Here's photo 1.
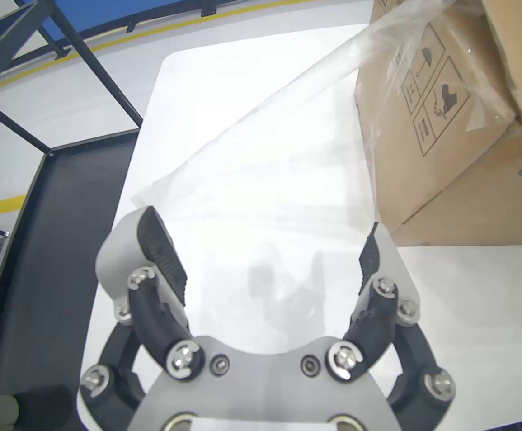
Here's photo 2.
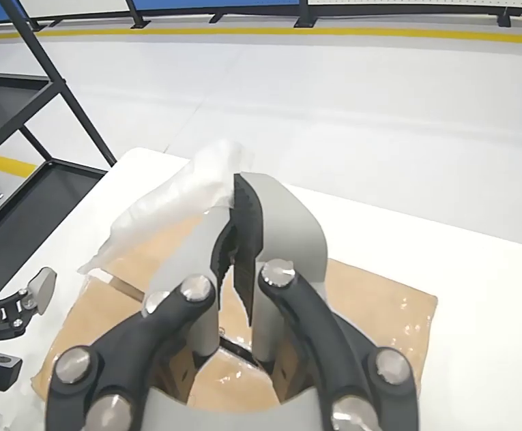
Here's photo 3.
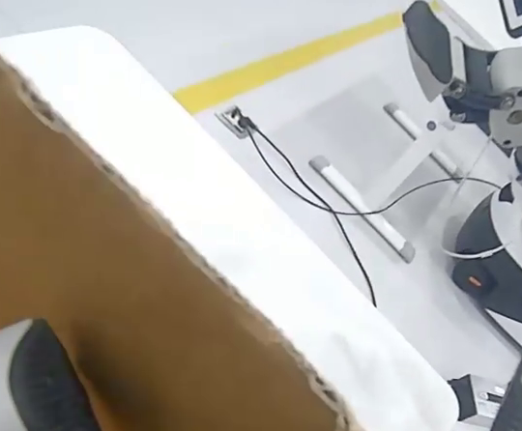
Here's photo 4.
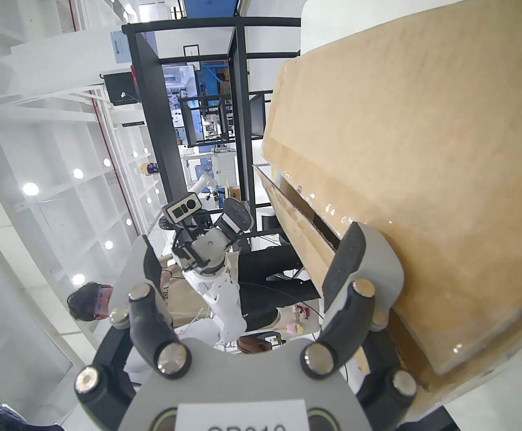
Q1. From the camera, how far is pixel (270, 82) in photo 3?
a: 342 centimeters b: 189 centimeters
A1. b

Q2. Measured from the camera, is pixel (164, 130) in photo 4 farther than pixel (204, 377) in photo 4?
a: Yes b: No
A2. a

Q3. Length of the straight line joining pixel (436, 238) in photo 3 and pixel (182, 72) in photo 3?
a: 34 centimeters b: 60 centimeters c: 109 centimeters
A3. c

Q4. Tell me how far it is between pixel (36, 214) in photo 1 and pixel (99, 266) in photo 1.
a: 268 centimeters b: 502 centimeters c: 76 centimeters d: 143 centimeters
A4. c

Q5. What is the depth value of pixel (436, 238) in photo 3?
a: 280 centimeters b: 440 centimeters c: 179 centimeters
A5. c

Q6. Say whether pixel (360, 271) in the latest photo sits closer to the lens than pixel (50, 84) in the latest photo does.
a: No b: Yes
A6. b

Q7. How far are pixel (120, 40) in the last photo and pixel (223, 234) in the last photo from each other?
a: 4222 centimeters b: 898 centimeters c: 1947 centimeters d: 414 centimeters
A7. d

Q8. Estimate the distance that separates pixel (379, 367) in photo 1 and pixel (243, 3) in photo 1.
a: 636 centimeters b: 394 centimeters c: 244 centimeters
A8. c

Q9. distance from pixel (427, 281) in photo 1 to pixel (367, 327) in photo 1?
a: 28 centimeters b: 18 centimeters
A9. b

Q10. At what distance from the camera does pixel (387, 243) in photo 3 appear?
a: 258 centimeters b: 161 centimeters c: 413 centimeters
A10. b

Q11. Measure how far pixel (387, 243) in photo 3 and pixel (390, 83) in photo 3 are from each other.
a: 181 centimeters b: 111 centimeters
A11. b

